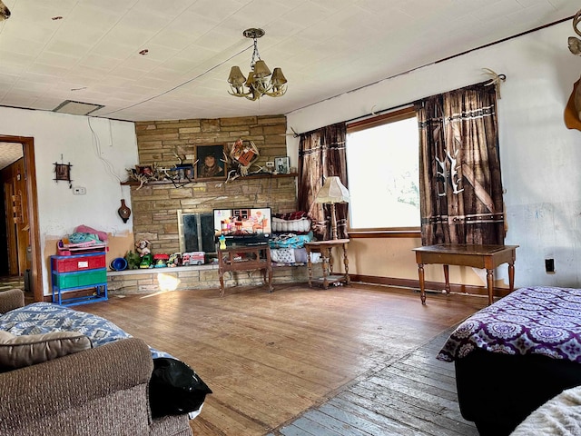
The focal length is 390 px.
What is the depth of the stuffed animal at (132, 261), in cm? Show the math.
Endpoints: (130, 250), (130, 269)
Actual size ≈ 27.3 cm
Apparent size = 269 - 250 = 19 px
Distance = focal length * actual size / apparent size = 390 * 27.3 / 19 = 560.4 cm
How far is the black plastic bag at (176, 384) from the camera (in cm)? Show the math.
Endpoints: (148, 391), (212, 391)
Actual size ≈ 23.9 cm
Apparent size = 212 - 148 = 64 px
Distance = focal length * actual size / apparent size = 390 * 23.9 / 64 = 145.6 cm
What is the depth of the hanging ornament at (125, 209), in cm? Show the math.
Endpoints: (121, 199), (126, 223)
Actual size ≈ 36.6 cm
Apparent size = sqrt((126 - 121)^2 + (223 - 199)^2) = 25 px
Distance = focal length * actual size / apparent size = 390 * 36.6 / 25 = 571.0 cm
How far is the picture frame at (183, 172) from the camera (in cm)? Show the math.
Endpoints: (174, 169), (194, 169)
Actual size ≈ 29.5 cm
Apparent size = 194 - 174 = 20 px
Distance = focal length * actual size / apparent size = 390 * 29.5 / 20 = 575.2 cm
